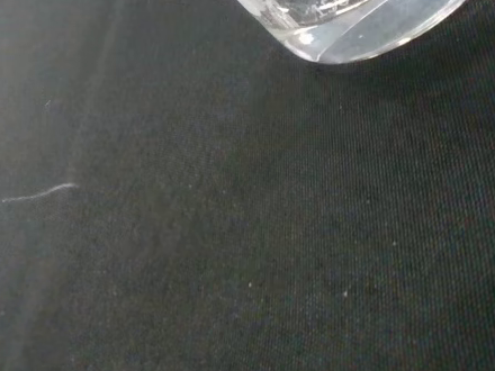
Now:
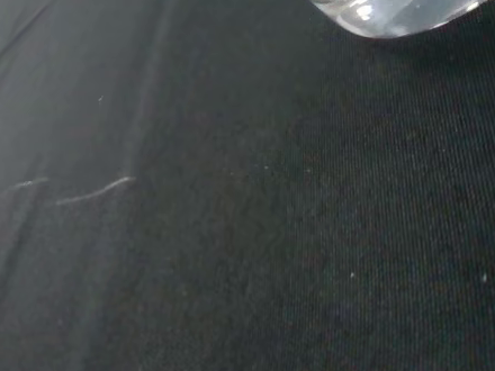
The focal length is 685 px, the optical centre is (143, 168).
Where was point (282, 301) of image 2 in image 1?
[195, 304]
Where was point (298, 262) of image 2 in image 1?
[209, 271]
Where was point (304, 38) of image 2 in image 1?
[228, 72]
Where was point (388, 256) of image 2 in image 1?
[278, 271]
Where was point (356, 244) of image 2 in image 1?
[255, 259]
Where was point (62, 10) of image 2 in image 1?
[13, 8]
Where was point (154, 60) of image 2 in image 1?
[99, 72]
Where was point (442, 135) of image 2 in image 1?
[327, 173]
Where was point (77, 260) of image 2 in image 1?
[20, 257]
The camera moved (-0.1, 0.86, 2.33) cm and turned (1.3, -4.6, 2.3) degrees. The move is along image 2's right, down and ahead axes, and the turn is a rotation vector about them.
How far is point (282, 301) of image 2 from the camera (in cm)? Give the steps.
In image 1: (195, 304)
Lens distortion: small
Corrected for the turn = (195, 304) rotated by (-1.3, 4.6, -2.3) degrees = (257, 318)
Disparity in x = 257 − 282 = -25 px
Pixels from centre = 257 − 143 = 114 px
Depth = (focal length × move right − pixels from centre × move ahead) ÷ disparity = (685 × (-0.1) − 114 × 2.33) ÷ (-25) = (-68.5 − 265.62) ÷ (-25) = -334.12 ÷ (-25) = 13.4 cm
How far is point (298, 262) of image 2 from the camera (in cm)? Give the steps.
In image 1: (209, 271)
Lens distortion: small
Corrected for the turn = (209, 271) rotated by (-1.3, 4.6, -2.3) degrees = (270, 284)
Disparity in x = 270 − 298 = -28 px
Pixels from centre = 270 − 143 = 127 px
Depth = (focal length × move right − pixels from centre × move ahead) ÷ disparity = (685 × (-0.1) − 127 × 2.33) ÷ (-28) = (-68.5 − 295.91) ÷ (-28) = -364.41 ÷ (-28) = 13.0 cm
